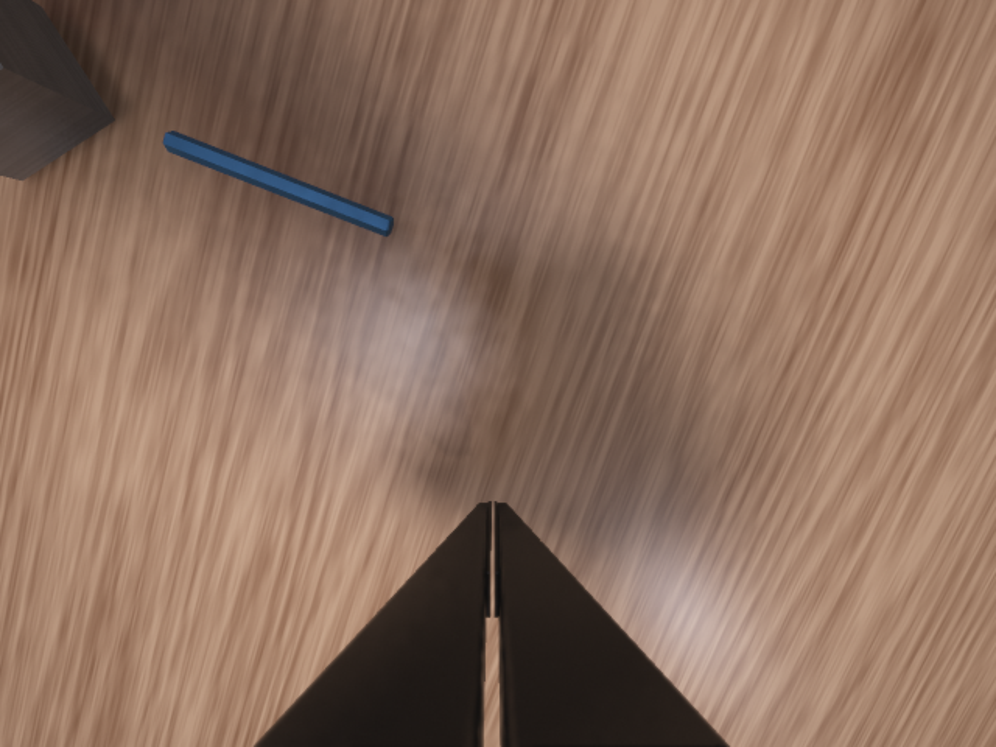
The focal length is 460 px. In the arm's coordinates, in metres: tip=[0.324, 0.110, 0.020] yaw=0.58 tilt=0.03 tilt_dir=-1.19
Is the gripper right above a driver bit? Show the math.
Driver bit: at (277, 182)
Going straight down, the gripper lands at: (493, 489)
Error right in the picture ≈ -0.059 m
Error up in the picture ≈ 0.090 m
Picture right, in the arm's axes = (cos(yaw), sin(yaw)) = (cos(0.58), sin(0.58)) = (0.836, 0.548)
Picture up, in the arm's axes = (-sin(yaw), cos(yaw)) = (-0.548, 0.836)
Move = error right * picture right + error up * picture up = -0.059 * (0.836, 0.548) + 0.090 * (-0.548, 0.836) = (-0.099, 0.043) m
Target = tip + move = (0.324, 0.110) + (-0.099, 0.043) = (0.225, 0.153) m
Length of the move = sqrt((-0.099)^2 + 0.043^2) = 0.108 m
Lined up (within 0.02 m)? 0.108 >= 0.02, so no
